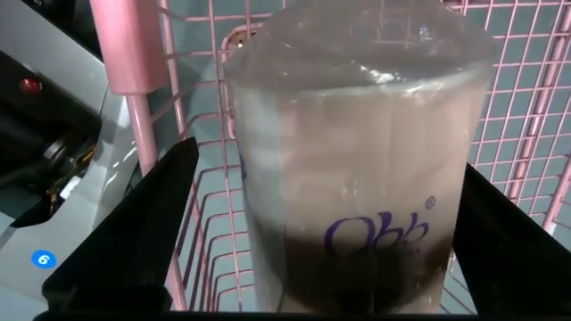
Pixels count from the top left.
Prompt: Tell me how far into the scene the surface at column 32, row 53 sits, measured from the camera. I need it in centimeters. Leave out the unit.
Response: 49.2

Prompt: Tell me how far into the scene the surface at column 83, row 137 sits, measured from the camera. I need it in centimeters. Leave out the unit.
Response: 68.3

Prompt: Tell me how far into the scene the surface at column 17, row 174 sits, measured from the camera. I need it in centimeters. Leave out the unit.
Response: 56.1

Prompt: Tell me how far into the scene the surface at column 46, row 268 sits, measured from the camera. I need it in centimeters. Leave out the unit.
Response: 66.1

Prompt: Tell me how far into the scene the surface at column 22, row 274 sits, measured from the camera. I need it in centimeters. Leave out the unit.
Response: 66.3

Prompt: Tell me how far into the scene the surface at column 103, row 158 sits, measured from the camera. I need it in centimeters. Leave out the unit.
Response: 58.4

